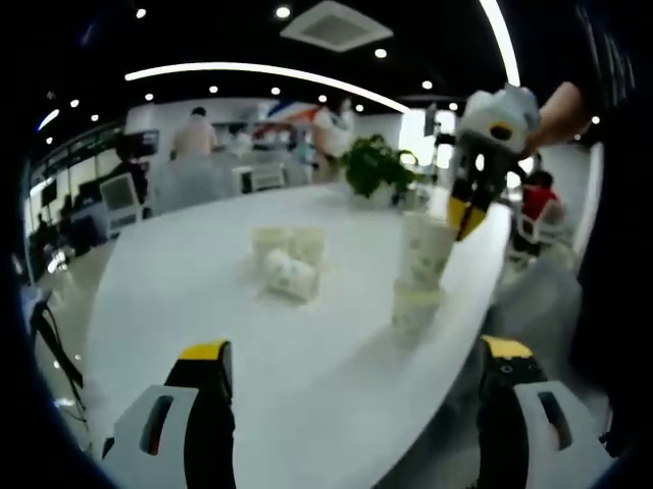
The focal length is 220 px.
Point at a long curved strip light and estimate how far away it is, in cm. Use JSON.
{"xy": [330, 80], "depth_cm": 336.3}
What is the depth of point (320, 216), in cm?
79.5
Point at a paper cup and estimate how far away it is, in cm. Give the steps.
Position in the image: (289, 275)
Edge pixels: (285, 291), (296, 260)
Apparent size = √((296 - 285)² + (291 - 260)²) = 33 px
Actual size ≈ 5.5 cm
Distance from the camera = focal length · actual size / apparent size = 220 · 5.5 / 33 = 36.7 cm
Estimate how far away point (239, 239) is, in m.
0.57
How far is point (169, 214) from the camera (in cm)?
79.1
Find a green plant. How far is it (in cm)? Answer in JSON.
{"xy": [372, 163], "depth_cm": 78.9}
